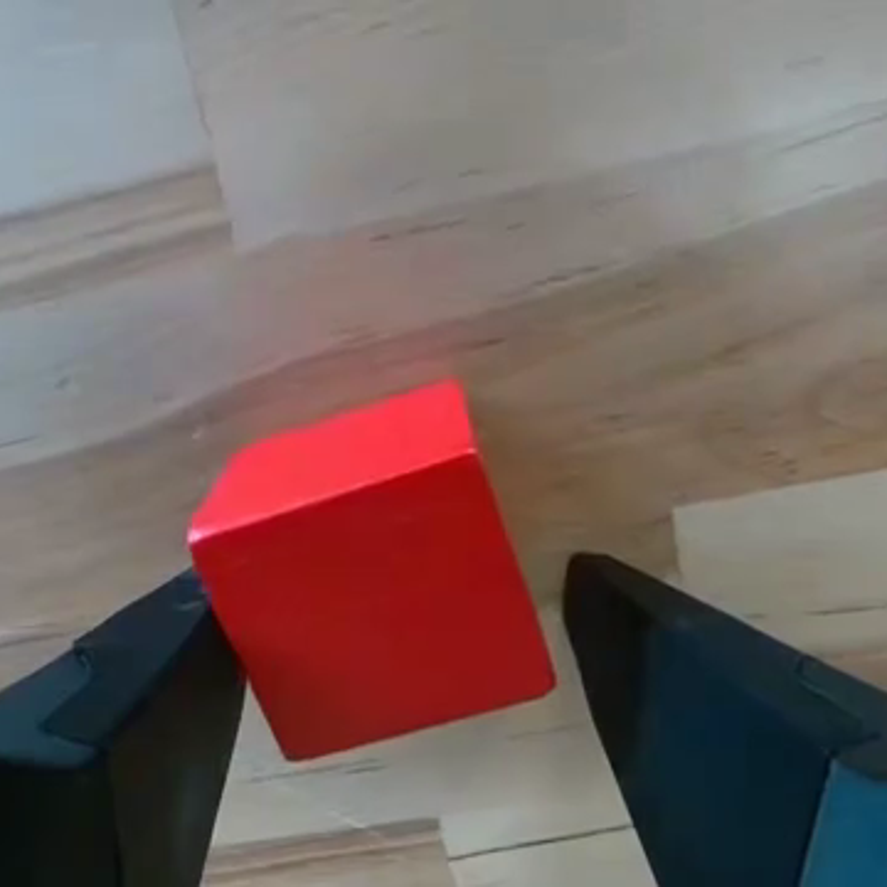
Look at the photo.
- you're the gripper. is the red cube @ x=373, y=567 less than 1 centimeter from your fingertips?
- no
